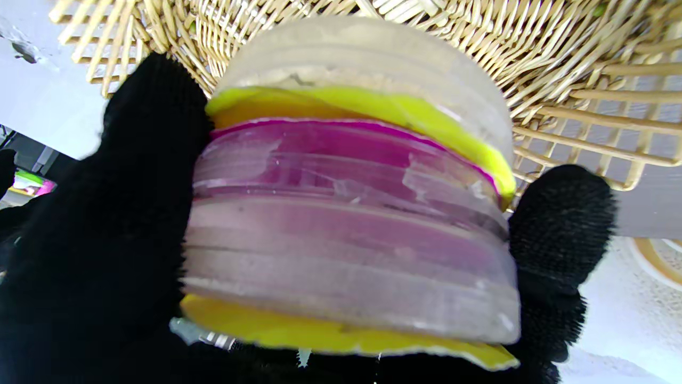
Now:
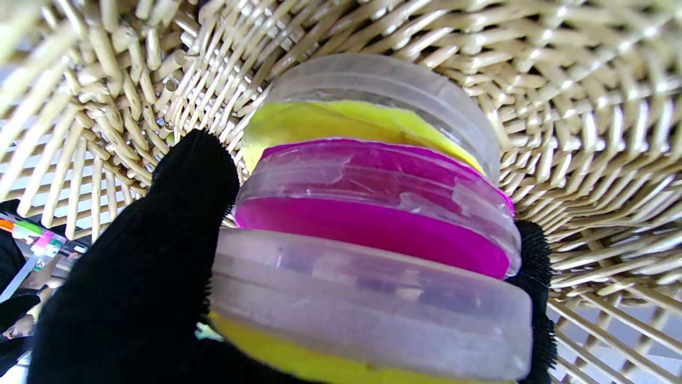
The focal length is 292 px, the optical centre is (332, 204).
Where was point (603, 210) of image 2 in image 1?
[520, 52]
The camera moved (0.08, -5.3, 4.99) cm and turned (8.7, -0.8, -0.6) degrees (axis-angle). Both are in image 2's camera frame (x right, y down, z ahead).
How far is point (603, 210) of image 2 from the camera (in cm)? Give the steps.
Same point in image 1: (520, 52)
Lens distortion: small
Without the rotation = (520, 52) rotated by (-8.7, 0.8, 0.6) degrees = (515, 105)
Disparity in y = 105 − 210 = -105 px
Pixels from centre = 105 − 204 = -99 px
Depth = (focal length × move down − pixels from centre × move ahead) / disparity = (292 × (-5.3) − (-99) × 4.99) / (-105) = (-1547.6 − (-494.01)) / (-105) = -1053.59 / (-105) = 10.0 cm
